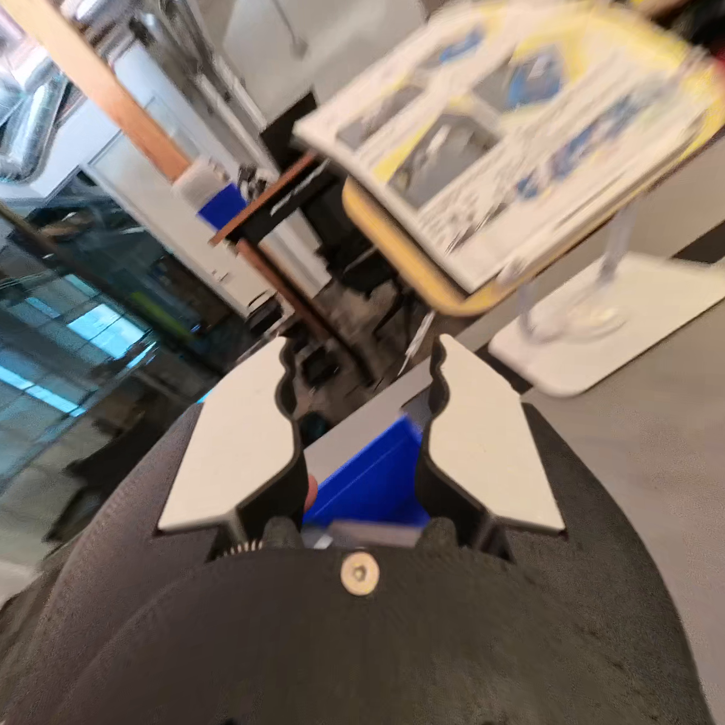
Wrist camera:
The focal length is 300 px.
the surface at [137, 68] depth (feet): 8.8
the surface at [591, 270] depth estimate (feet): 1.5
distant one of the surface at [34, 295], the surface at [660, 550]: surface at [34, 295]
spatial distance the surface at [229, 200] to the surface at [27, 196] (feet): 9.6
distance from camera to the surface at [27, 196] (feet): 8.9
